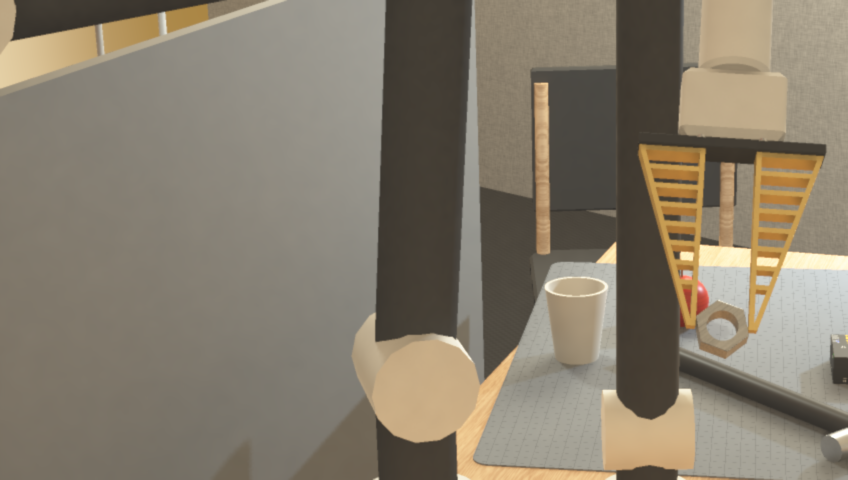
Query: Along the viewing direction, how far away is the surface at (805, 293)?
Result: 2.03 m
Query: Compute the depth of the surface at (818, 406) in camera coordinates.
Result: 1.62 m
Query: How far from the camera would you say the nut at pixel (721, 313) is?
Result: 0.88 m
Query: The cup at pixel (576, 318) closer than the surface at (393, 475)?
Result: no
